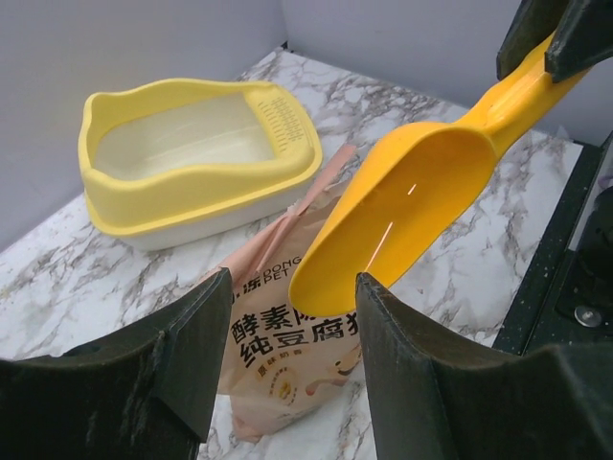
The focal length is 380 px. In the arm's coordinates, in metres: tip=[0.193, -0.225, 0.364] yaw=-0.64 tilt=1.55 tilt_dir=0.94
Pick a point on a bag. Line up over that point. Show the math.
Bag: at (290, 359)
Spot straight below the gripper: (329, 442)
Gap right in the picture ≈ -0.027 m
Gap up in the picture ≈ 0.041 m
Picture right, in the arm's axes = (cos(yaw), sin(yaw)) = (cos(-0.64), sin(-0.64)) = (0.802, -0.597)
Picture up, in the arm's axes = (-sin(yaw), cos(yaw)) = (0.597, 0.802)
Move = gap right * picture right + gap up * picture up = -0.027 * (0.802, -0.597) + 0.041 * (0.597, 0.802) = (0.003, 0.049) m
New position = tip + move = (0.193, -0.225) + (0.003, 0.049) = (0.196, -0.176) m
Length of the move = sqrt(0.003^2 + 0.049^2) = 0.049 m
Already lined up (within 0.02 m)? 0.049 >= 0.02, so no
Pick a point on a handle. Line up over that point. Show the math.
Handle: at (515, 103)
Spot straight below the gripper: (329, 442)
Gap right in the picture ≈ 0.104 m
Gap up in the picture ≈ 0.078 m
Picture right, in the arm's axes = (cos(yaw), sin(yaw)) = (cos(-0.64), sin(-0.64)) = (0.802, -0.597)
Picture up, in the arm's axes = (-sin(yaw), cos(yaw)) = (0.597, 0.802)
Move = gap right * picture right + gap up * picture up = 0.104 * (0.802, -0.597) + 0.078 * (0.597, 0.802) = (0.130, 0.000) m
New position = tip + move = (0.193, -0.225) + (0.130, 0.000) = (0.323, -0.225) m
Length of the move = sqrt(0.130^2 + 0.000^2) = 0.130 m
Already lined up (within 0.02 m)? 0.130 >= 0.02, so no
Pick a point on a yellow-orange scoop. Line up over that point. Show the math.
Yellow-orange scoop: at (426, 172)
Spot straight below the gripper: (329, 442)
Gap right in the picture ≈ 0.064 m
Gap up in the picture ≈ 0.063 m
Picture right, in the arm's axes = (cos(yaw), sin(yaw)) = (cos(-0.64), sin(-0.64)) = (0.802, -0.597)
Picture up, in the arm's axes = (-sin(yaw), cos(yaw)) = (0.597, 0.802)
Move = gap right * picture right + gap up * picture up = 0.064 * (0.802, -0.597) + 0.063 * (0.597, 0.802) = (0.089, 0.012) m
New position = tip + move = (0.193, -0.225) + (0.089, 0.012) = (0.282, -0.213) m
Length of the move = sqrt(0.089^2 + 0.012^2) = 0.090 m
Already lined up (within 0.02 m)? 0.090 >= 0.02, so no
